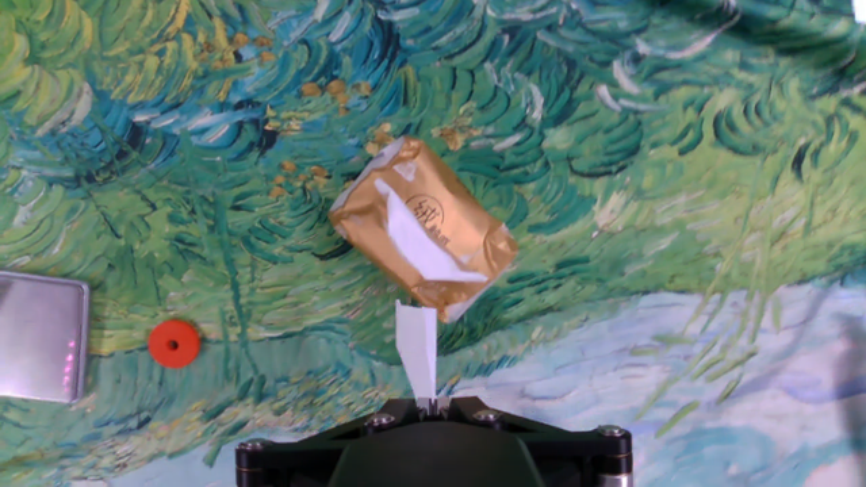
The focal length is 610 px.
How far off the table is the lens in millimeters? 519
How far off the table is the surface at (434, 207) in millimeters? 59
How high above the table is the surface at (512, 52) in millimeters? 0
